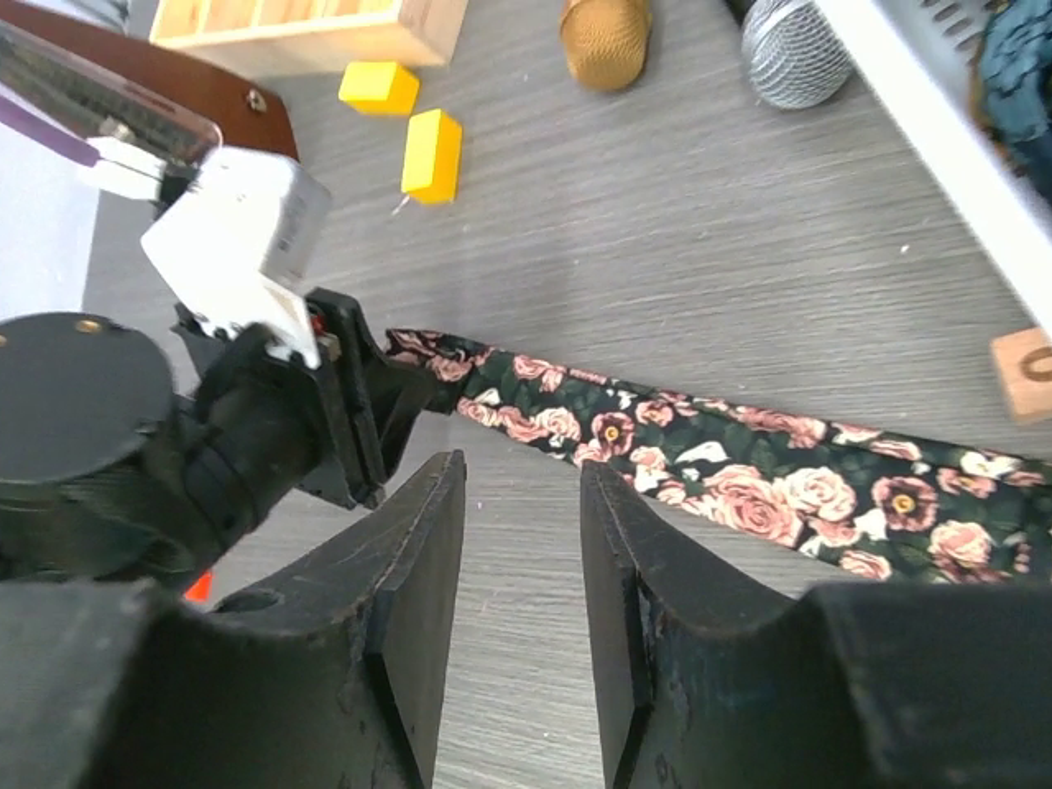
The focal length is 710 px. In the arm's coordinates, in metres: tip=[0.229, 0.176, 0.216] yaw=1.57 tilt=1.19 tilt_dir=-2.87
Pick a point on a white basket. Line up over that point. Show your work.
White basket: pixel (903, 61)
Where the gripper would land: (777, 522)
Error right in the image ≈ 0.076 m
Error up in the image ≈ 0.135 m
Image right, in the arm's axes = (cos(yaw), sin(yaw)) = (cos(1.57), sin(1.57)) = (0.001, 1.000)
Image up, in the arm's axes = (-sin(yaw), cos(yaw)) = (-1.000, 0.001)
Move = error right × image right + error up × image up = 0.076 × (0.001, 1.000) + 0.135 × (-1.000, 0.001) = (-0.135, 0.076) m
New position = tip + move = (0.229, 0.176) + (-0.135, 0.076) = (0.094, 0.252) m
Distance to move = √((-0.135)² + 0.076²) = 0.155 m
Lined up before the move (within 0.02 m)? 0.155 ≥ 0.02, so no
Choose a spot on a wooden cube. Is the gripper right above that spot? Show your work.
Wooden cube: pixel (433, 130)
Where the gripper would land: (777, 522)
Error right in the image ≈ -0.184 m
Error up in the image ≈ 0.244 m
Image right, in the arm's axes = (cos(yaw), sin(yaw)) = (cos(1.57), sin(1.57)) = (0.001, 1.000)
Image up, in the arm's axes = (-sin(yaw), cos(yaw)) = (-1.000, 0.001)
Move = error right × image right + error up × image up = -0.184 × (0.001, 1.000) + 0.244 × (-1.000, 0.001) = (-0.244, -0.184) m
New position = tip + move = (0.229, 0.176) + (-0.244, -0.184) = (-0.015, -0.008) m
Distance to move = √((-0.244)² + (-0.184)²) = 0.306 m
Lined up (within 0.02 m)? 0.306 ≥ 0.02, so no
